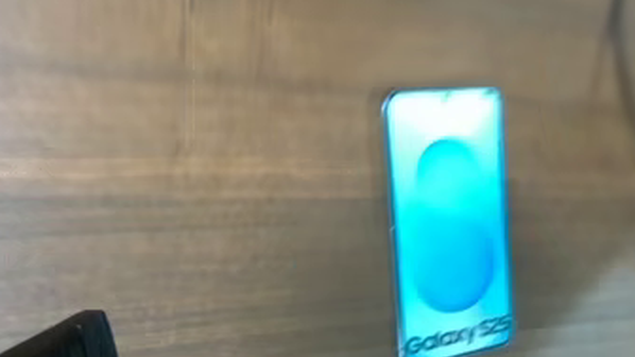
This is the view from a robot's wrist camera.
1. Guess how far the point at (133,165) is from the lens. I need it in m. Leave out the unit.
0.288
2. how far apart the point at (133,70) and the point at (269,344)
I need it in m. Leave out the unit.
0.143
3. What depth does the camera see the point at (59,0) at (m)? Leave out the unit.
0.276
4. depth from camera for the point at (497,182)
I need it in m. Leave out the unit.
0.336
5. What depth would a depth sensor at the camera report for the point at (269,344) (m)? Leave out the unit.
0.311
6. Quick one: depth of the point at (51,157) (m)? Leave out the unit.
0.279
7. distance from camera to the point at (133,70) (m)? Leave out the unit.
0.286
